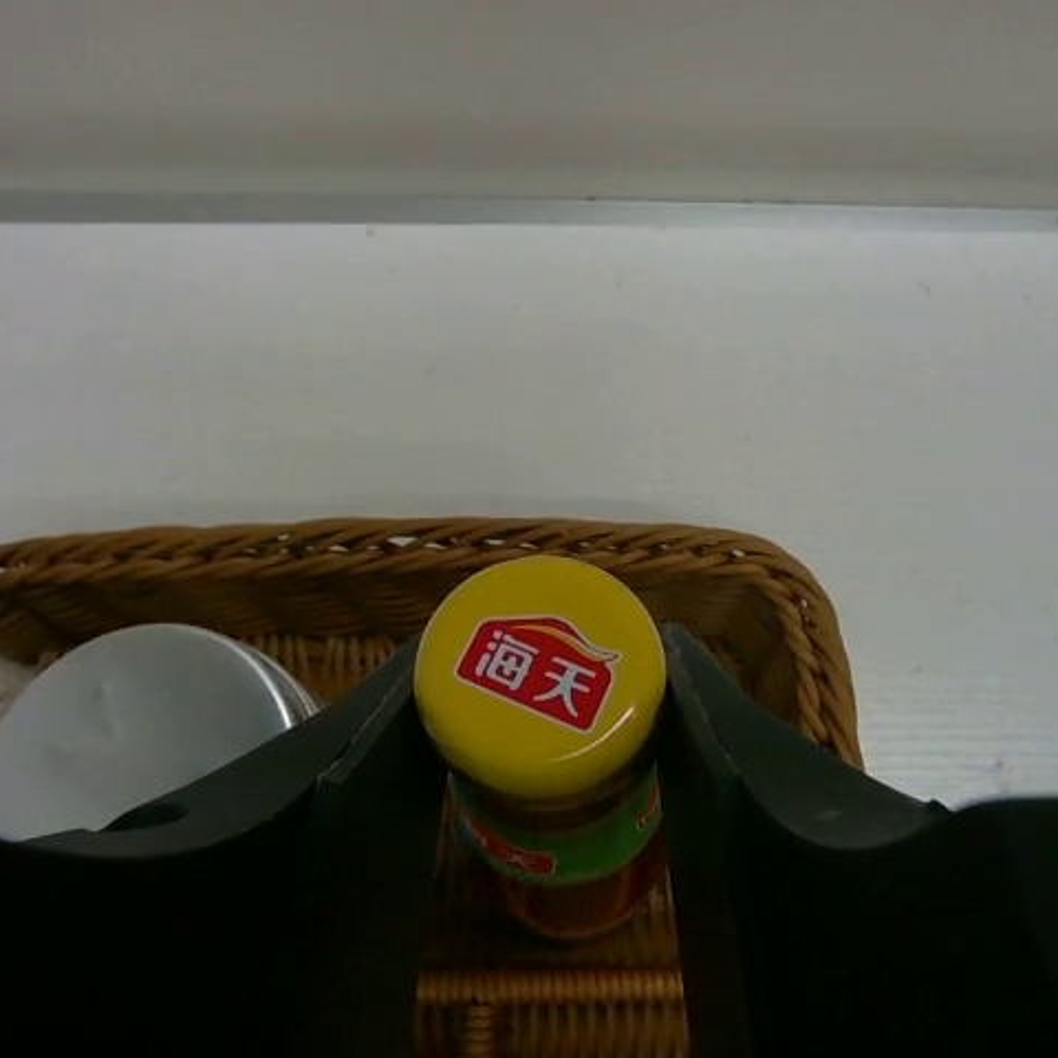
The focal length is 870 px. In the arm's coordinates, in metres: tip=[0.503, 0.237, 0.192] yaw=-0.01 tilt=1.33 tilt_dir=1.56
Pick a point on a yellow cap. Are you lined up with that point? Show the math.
Yellow cap: at (541, 662)
Going straight down, the gripper lands at: (552, 649)
Offset right in the picture ≈ 0.001 m
Offset up in the picture ≈ -0.014 m
Picture right, in the arm's axes = (cos(yaw), sin(yaw)) = (cos(-0.01), sin(-0.01)) = (1.000, -0.010)
Picture up, in the arm's axes = (-sin(yaw), cos(yaw)) = (0.010, 1.000)
Move = offset right × picture right + offset up × picture up = 0.001 × (1.000, -0.010) + (-0.014) × (0.010, 1.000) = (0.001, -0.014) m
New position = tip + move = (0.503, 0.237) + (0.001, -0.014) = (0.504, 0.223) m
Distance to move = √(0.001² + (-0.014)²) = 0.014 m
Lined up (within 0.02 m)? 0.014 < 0.02, so yes
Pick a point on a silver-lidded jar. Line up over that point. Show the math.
Silver-lidded jar: at (148, 706)
Going straight down, the gripper lands at: (552, 649)
Offset right in the picture ≈ -0.071 m
Offset up in the picture ≈ -0.008 m
Picture right, in the arm's axes = (cos(yaw), sin(yaw)) = (cos(-0.01), sin(-0.01)) = (1.000, -0.010)
Picture up, in the arm's axes = (-sin(yaw), cos(yaw)) = (0.010, 1.000)
Move = offset right × picture right + offset up × picture up = -0.071 × (1.000, -0.010) + (-0.008) × (0.010, 1.000) = (-0.071, -0.007) m
New position = tip + move = (0.503, 0.237) + (-0.071, -0.007) = (0.432, 0.230) m
Distance to move = √((-0.071)² + (-0.007)²) = 0.071 m
Lined up to begin with (within 0.02 m)? 0.071 ≥ 0.02, so no
